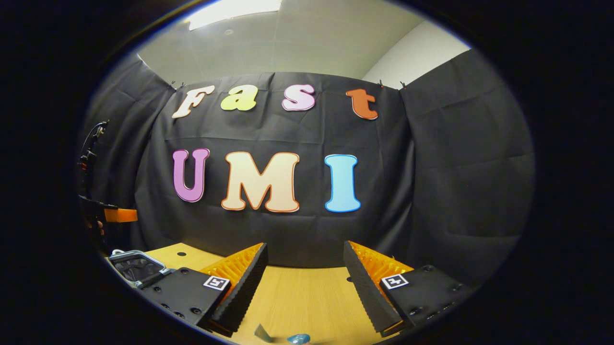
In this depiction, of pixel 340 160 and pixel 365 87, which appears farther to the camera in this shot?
pixel 365 87

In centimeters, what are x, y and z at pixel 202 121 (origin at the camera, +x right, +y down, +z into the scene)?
(-64.4, -38.6, 72.4)

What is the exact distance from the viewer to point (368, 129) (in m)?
0.826

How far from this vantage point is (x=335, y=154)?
2.588ft

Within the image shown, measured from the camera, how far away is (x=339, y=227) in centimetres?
71.1

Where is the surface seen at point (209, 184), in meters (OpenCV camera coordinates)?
(-0.493, 0.046, 0.668)

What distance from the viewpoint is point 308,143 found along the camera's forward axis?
2.593ft

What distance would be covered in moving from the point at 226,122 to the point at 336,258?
3.417 ft

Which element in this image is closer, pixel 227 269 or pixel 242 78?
pixel 227 269

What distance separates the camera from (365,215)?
73.0 cm

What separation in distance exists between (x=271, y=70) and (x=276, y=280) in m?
2.933

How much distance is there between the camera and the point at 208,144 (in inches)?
27.66

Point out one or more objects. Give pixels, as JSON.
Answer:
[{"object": "suitcase", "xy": [133, 265]}, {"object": "wooden table", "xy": [307, 297]}, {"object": "flat packet", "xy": [263, 333]}]

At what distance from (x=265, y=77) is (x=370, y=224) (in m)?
1.271

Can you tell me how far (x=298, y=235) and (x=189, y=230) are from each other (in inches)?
24.18

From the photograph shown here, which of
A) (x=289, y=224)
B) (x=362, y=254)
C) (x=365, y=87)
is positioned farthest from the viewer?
(x=365, y=87)

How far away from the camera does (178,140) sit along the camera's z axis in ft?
2.191

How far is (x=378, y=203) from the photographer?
745 mm
